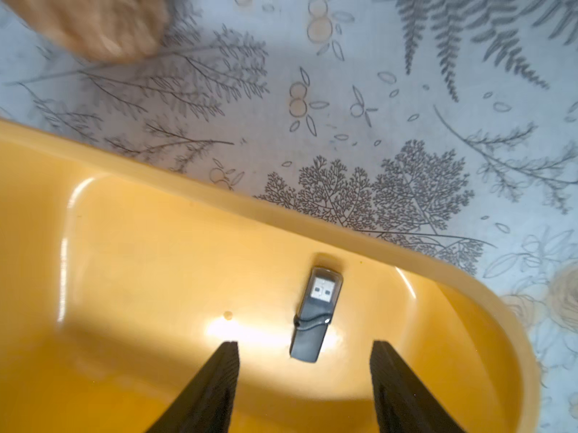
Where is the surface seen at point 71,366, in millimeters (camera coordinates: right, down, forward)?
(-143, 92, 170)

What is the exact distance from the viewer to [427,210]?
0.130 meters

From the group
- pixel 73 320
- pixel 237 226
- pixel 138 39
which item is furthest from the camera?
pixel 73 320

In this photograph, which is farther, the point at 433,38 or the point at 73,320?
the point at 73,320

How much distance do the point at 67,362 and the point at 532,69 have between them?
314 mm

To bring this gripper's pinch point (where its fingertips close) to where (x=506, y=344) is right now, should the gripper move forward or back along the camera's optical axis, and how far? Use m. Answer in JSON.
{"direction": "back", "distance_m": 0.022}

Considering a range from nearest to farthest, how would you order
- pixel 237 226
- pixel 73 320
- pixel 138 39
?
pixel 138 39
pixel 237 226
pixel 73 320

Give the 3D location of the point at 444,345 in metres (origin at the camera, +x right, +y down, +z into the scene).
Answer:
(0.077, 0.060, 0.116)

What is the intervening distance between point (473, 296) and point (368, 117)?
0.304 ft

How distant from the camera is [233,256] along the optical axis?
147 millimetres

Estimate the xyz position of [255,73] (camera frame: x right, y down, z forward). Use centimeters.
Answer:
(-1.8, -7.2, 13.1)

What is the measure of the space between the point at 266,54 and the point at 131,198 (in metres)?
0.110

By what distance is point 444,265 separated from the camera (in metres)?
0.071

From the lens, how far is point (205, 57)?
0.134m

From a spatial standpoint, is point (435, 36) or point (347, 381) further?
point (347, 381)

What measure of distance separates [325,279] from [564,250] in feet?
0.434

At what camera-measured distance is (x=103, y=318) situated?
168 mm

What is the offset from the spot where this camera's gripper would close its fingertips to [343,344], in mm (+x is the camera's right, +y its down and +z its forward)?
(27, 23, 53)

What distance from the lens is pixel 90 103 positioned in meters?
0.148

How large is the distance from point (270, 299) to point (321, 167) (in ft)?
0.261

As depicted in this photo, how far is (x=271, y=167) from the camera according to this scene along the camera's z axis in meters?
0.138

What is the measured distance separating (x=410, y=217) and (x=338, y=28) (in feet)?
0.328

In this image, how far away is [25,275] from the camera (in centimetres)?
15.0

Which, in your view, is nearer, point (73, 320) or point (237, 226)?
point (237, 226)

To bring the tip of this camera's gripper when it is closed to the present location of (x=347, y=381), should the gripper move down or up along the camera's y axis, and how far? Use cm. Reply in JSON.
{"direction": "down", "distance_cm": 4.7}

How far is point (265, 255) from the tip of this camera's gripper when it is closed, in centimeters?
6.1

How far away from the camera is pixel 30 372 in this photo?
15.6cm
